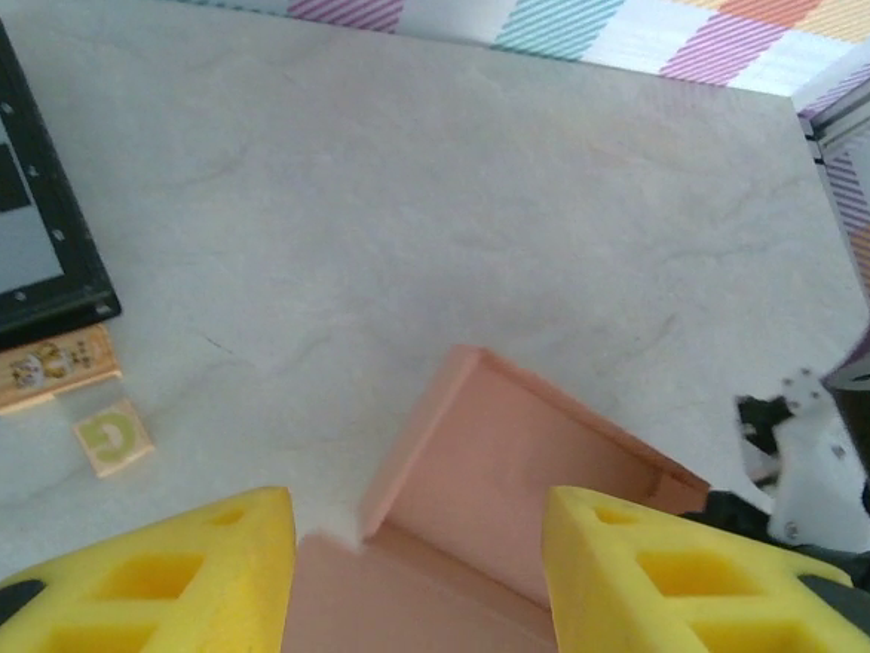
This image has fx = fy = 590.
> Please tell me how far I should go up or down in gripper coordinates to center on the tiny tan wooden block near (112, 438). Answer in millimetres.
Down: 125mm.
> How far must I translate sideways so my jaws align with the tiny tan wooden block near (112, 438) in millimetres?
Left: 157mm.
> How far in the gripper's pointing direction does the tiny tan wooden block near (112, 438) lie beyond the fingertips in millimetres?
171mm.
